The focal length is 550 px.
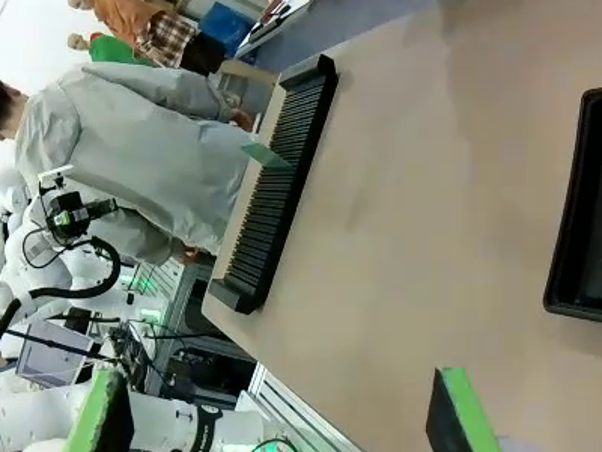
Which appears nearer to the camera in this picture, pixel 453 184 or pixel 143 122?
pixel 453 184

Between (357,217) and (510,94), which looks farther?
(357,217)

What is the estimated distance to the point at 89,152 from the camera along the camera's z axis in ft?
4.534

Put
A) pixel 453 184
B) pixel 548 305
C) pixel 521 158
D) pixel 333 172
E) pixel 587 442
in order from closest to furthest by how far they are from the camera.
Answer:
pixel 587 442
pixel 548 305
pixel 521 158
pixel 453 184
pixel 333 172

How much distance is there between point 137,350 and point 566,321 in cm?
198.3

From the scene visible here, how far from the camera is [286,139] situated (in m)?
1.032

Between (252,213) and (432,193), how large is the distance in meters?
0.509

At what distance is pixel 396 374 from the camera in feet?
1.876

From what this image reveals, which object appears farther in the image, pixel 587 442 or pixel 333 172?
pixel 333 172

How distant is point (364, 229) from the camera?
730 mm

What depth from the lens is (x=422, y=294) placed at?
1.917 ft

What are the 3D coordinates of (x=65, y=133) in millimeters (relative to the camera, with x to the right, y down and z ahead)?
(-640, -253, 1369)

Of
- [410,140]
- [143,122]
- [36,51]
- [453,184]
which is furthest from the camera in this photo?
[36,51]

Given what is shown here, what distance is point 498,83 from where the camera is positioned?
1.874 feet

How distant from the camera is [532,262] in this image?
0.459m

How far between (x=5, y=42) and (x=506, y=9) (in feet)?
18.067

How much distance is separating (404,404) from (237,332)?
509mm

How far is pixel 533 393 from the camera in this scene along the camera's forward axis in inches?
16.04

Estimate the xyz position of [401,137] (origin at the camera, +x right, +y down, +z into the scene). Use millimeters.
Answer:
(136, -119, 721)

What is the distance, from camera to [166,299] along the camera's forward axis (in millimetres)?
2170

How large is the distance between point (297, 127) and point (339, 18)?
8.663ft

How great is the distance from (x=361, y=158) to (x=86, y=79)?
3.168ft

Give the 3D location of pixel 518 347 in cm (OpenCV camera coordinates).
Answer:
(19.0, 10.5, 44.0)
